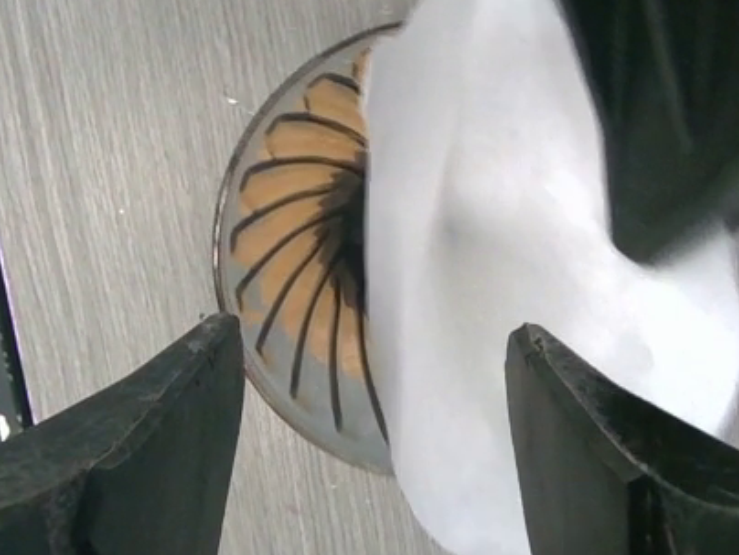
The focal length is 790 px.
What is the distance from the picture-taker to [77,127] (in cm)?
36.4

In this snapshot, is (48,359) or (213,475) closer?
(213,475)

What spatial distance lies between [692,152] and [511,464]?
0.074m

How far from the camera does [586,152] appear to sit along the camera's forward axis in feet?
0.507

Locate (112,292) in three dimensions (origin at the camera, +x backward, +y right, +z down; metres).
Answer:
(-0.376, -0.121, 0.007)

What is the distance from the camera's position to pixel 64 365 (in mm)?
378

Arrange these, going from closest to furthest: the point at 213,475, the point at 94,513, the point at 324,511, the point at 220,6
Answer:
1. the point at 94,513
2. the point at 213,475
3. the point at 220,6
4. the point at 324,511

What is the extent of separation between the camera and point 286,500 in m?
0.399

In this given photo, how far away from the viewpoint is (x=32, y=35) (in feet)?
1.169

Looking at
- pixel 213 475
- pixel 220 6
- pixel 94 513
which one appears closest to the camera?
pixel 94 513

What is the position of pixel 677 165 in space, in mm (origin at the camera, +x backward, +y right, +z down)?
(-136, 54, -20)

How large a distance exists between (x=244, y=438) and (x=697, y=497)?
34.1 centimetres

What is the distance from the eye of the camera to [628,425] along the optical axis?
0.093 m

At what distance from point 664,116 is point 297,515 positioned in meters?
0.315

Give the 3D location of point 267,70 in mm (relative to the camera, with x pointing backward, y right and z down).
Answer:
(-370, -48, -97)

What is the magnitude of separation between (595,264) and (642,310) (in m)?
0.014

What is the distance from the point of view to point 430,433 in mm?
165

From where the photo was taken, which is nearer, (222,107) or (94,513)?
(94,513)

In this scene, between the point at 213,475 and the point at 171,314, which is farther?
the point at 171,314

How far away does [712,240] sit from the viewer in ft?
0.485

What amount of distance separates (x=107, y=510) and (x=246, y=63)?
0.316 meters

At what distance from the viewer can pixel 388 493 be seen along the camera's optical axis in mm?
406

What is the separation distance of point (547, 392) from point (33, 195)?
316 mm
